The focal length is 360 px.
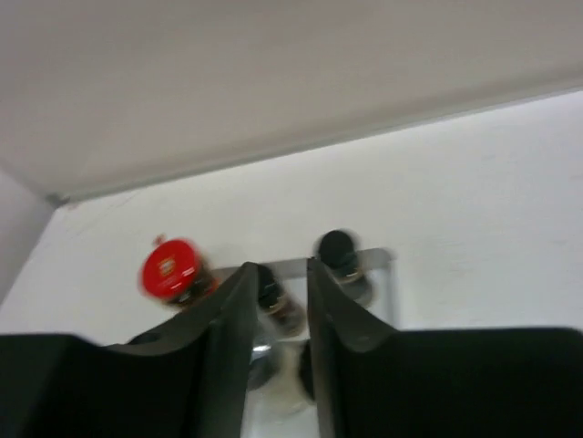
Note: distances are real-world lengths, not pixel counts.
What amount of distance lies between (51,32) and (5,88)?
0.17 meters

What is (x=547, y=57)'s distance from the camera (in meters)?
0.45

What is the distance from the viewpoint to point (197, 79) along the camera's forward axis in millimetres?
533

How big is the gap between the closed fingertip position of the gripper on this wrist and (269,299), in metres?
0.19

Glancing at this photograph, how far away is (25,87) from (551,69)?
780mm

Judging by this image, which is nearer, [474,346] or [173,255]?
[474,346]

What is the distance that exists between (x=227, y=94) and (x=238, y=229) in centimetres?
20.9

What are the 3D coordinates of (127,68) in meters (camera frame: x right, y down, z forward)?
(-0.246, -0.227, 0.526)

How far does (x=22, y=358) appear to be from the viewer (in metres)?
0.03

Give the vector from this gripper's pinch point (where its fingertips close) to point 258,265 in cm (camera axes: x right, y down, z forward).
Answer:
(-2.9, 2.3, 19.8)

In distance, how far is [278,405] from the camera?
359mm

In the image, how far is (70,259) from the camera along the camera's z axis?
0.64 meters

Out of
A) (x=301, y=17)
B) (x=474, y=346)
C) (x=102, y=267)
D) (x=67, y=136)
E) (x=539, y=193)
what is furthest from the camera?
(x=67, y=136)

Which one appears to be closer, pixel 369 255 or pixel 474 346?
pixel 474 346

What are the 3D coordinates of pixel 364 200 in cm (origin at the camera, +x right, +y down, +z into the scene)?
(9.7, -3.0, 48.5)

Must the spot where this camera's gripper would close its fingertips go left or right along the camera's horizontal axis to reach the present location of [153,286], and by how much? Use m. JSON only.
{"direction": "left", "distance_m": 0.129}

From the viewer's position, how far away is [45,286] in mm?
624

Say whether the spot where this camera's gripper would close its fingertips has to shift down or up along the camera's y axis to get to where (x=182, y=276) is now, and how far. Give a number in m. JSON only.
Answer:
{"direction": "down", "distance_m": 0.032}

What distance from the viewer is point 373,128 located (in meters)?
0.56

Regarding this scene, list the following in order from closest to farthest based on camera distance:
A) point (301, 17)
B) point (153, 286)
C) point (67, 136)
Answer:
point (153, 286) < point (301, 17) < point (67, 136)

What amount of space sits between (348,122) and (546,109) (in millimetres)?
268

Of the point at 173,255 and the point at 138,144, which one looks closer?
the point at 173,255

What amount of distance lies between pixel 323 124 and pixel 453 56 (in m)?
0.21

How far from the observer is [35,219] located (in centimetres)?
78.3

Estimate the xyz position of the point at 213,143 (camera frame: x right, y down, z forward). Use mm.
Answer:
(-143, -141, 643)

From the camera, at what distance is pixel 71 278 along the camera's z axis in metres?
0.61

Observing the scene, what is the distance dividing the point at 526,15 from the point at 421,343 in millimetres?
529
